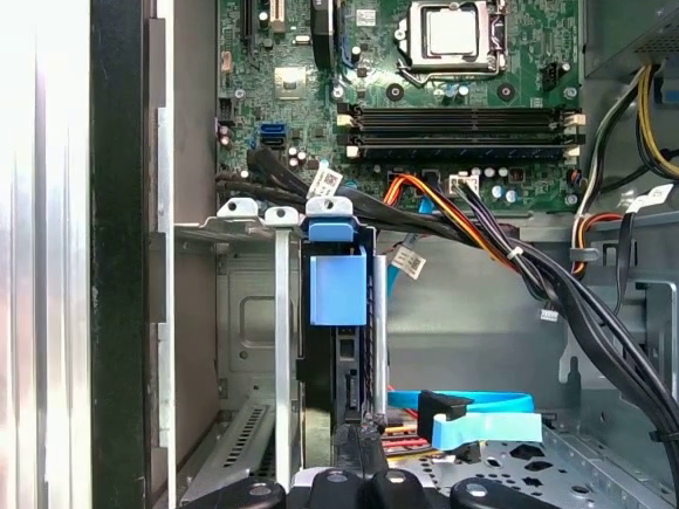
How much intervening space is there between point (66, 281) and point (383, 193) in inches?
9.27

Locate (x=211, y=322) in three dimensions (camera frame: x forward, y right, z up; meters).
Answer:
(0.305, -0.085, -0.045)

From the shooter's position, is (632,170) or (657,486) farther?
(632,170)

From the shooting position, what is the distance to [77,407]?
326 mm

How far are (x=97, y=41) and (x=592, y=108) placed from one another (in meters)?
0.315

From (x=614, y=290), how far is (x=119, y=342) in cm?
25.8

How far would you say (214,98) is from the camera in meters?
0.313

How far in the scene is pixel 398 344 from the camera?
33.3 centimetres

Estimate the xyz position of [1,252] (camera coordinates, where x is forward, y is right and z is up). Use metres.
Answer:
(0.328, -0.246, 0.002)

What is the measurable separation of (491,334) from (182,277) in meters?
0.218

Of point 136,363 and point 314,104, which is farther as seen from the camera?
point 314,104

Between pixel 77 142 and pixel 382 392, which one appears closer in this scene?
pixel 382 392

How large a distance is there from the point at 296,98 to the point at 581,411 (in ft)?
0.952

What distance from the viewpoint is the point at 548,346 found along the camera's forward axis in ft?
1.100

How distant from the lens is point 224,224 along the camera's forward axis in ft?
0.612

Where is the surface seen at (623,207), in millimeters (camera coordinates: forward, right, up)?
(325, 198, 33)

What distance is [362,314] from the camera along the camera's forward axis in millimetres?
175

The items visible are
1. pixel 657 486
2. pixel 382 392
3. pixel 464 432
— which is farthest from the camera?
pixel 657 486

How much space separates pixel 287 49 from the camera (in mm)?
318

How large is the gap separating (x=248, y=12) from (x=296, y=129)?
84 millimetres

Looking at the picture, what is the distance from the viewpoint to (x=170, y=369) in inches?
6.40

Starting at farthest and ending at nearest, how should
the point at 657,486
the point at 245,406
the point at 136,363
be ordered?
the point at 245,406
the point at 657,486
the point at 136,363

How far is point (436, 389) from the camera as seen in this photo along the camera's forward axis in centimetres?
33.3
